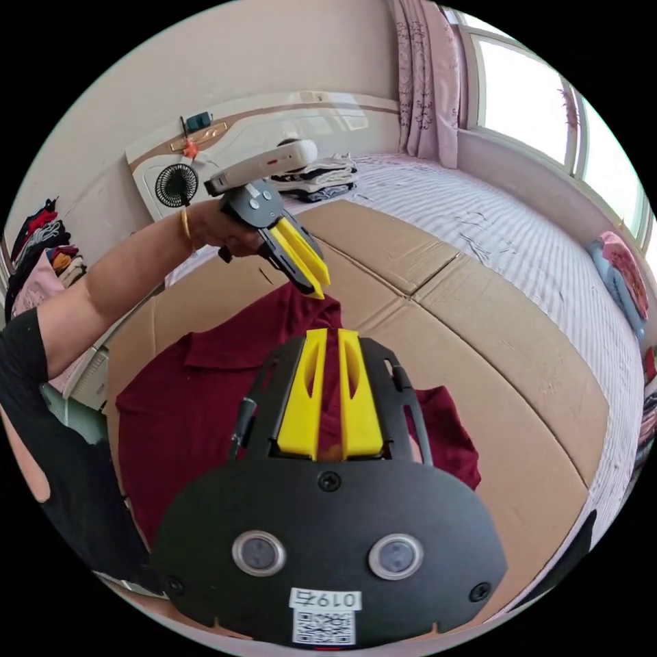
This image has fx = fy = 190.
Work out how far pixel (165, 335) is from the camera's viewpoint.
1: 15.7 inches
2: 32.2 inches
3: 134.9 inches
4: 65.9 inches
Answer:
1
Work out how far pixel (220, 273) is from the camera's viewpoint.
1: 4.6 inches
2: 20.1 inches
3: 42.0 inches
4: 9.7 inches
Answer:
2
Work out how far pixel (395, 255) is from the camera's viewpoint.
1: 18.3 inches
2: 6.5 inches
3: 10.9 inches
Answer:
1
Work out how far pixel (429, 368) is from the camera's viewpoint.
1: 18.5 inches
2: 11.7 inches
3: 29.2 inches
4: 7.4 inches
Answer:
2
